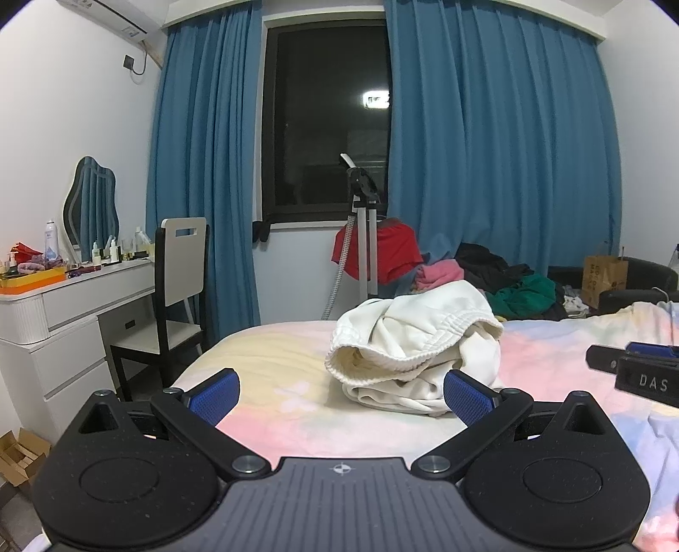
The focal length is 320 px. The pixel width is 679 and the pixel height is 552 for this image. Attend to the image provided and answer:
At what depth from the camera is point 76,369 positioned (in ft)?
2.78

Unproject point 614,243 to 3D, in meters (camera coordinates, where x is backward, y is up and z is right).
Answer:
(-1.555, 0.355, 1.818)

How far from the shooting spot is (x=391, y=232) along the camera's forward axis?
1.46 m

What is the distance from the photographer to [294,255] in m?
1.94

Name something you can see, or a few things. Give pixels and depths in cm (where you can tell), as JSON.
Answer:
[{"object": "pastel bedsheet", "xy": [276, 361]}, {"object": "tripod stand", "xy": [365, 238], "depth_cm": 135.9}, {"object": "crumpled white garment", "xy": [412, 340]}, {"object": "chair", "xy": [178, 289], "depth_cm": 128.6}]

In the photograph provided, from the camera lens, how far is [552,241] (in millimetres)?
1636

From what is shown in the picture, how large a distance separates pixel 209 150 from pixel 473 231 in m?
1.69

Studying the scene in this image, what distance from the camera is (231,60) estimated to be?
1555 millimetres

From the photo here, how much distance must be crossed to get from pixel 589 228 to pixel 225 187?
233.6 cm

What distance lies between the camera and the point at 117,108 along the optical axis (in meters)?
1.30

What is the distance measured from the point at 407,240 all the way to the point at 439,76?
1.09 m

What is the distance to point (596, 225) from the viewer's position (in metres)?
1.56

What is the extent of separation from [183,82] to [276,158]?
0.93 metres

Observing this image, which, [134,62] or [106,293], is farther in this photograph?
[134,62]

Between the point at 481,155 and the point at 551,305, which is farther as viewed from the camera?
the point at 481,155

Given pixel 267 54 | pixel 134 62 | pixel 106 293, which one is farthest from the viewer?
pixel 267 54

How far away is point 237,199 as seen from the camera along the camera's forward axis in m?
1.77

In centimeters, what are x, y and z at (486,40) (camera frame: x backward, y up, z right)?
(-140.5, 165.5, 91.5)
